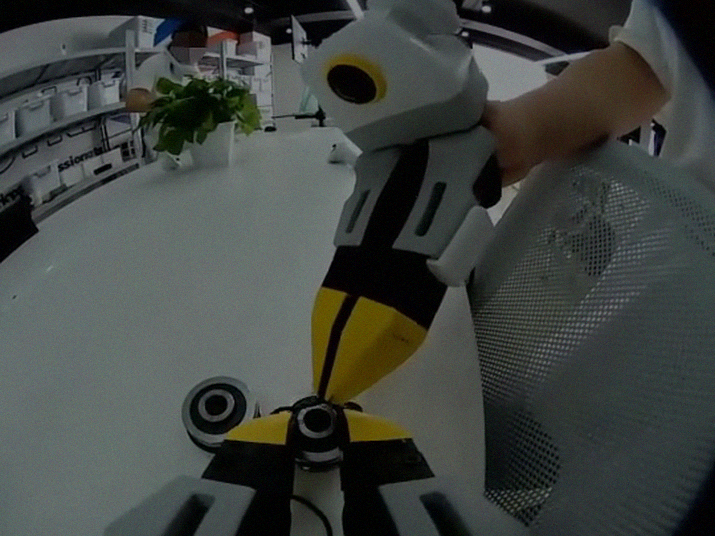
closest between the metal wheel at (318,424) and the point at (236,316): metal wheel at (318,424)
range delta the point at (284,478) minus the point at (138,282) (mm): -166
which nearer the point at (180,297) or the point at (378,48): point at (378,48)
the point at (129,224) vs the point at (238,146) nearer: point at (129,224)
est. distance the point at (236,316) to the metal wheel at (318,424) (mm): 116
